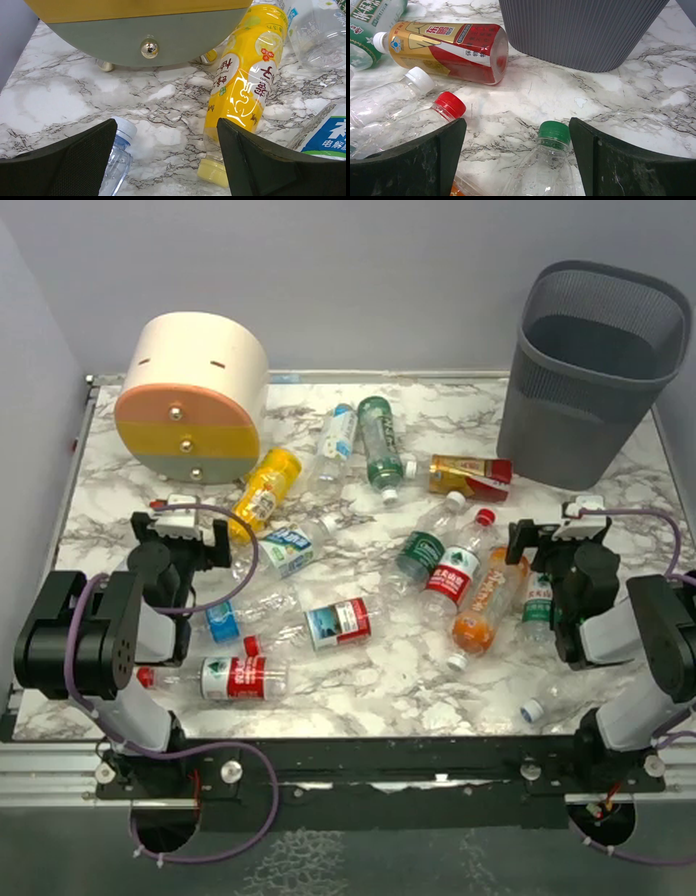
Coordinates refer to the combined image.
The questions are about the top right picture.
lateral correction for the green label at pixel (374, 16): left
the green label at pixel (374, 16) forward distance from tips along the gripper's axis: 0.18 meters
